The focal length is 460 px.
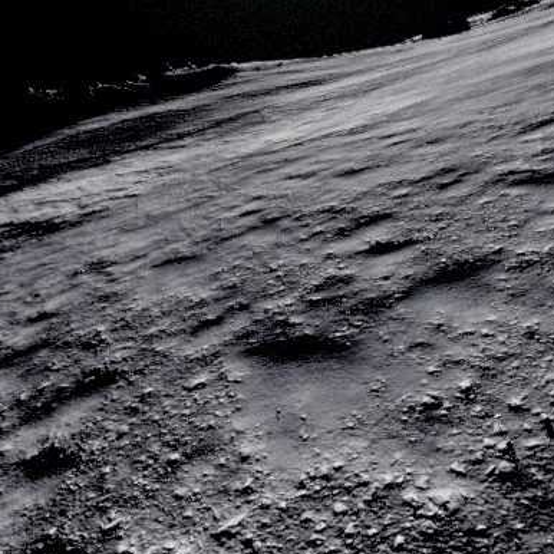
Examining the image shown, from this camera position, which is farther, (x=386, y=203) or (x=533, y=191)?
(x=386, y=203)

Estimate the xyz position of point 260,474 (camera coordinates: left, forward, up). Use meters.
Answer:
(0.11, 3.29, -1.30)

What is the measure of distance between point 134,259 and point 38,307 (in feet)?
6.10

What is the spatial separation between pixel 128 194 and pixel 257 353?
50.2 ft

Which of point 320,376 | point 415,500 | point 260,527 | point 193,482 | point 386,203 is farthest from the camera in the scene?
point 386,203

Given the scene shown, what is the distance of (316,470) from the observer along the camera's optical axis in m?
3.16

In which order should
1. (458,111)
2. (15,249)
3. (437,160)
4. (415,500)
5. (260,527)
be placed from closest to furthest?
1. (415,500)
2. (260,527)
3. (437,160)
4. (458,111)
5. (15,249)

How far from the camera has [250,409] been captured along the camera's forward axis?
390 cm

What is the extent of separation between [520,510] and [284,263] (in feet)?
13.6

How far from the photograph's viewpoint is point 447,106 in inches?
503

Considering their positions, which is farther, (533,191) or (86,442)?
(533,191)

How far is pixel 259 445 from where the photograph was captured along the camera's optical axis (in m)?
3.53

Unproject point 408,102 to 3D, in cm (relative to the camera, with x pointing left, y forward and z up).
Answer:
(-489, 1640, 654)

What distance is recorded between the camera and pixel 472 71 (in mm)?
19090

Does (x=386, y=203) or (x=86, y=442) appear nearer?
(x=86, y=442)

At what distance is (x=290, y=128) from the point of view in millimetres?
21887

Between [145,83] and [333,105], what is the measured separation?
5893cm

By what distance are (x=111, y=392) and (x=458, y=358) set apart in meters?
3.42

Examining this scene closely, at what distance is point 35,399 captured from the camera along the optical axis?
5.43 m

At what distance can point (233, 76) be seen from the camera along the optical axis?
73.2 meters

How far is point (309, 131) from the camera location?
59.8 ft

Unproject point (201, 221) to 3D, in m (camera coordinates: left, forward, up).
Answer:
(1.63, 9.82, 1.24)

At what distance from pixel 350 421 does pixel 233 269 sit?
3.68 metres
